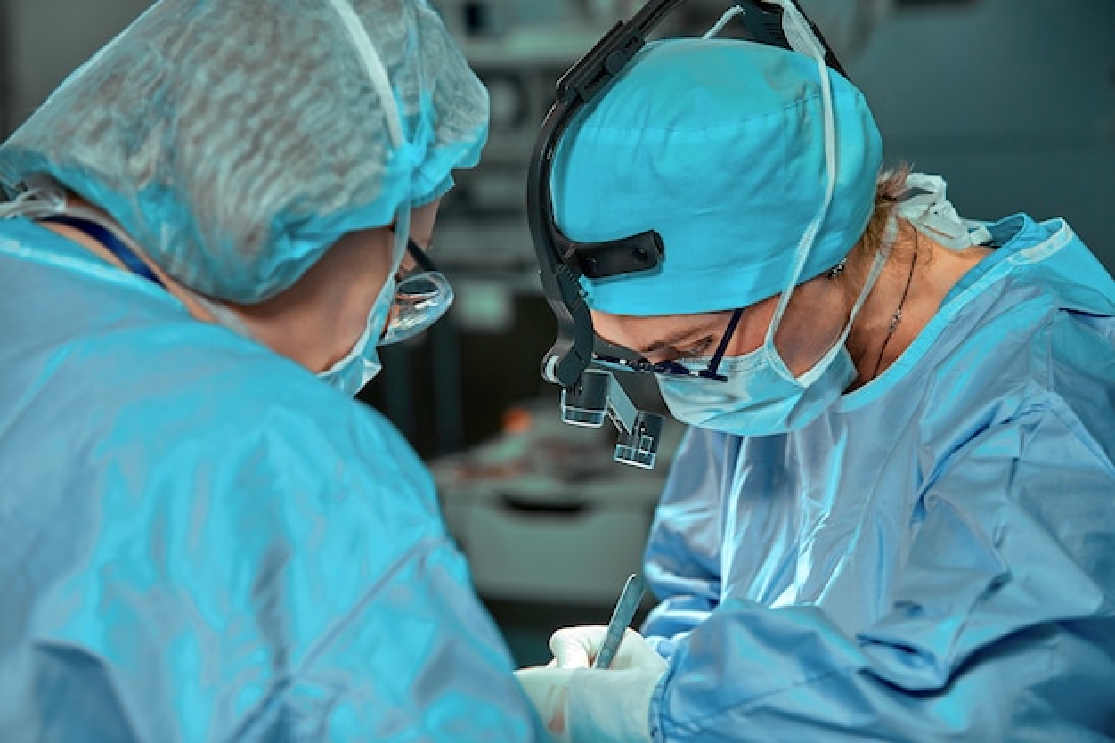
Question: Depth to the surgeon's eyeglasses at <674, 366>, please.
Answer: 136.5 cm or so.

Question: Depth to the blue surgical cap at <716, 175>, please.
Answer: 128.9 cm or so.

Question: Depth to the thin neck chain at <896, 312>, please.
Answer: 138.9 cm or so.

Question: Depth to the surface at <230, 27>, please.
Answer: 105.2 cm or so.

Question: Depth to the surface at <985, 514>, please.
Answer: 121.9 cm or so.

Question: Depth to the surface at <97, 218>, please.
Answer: 107.2 cm or so.

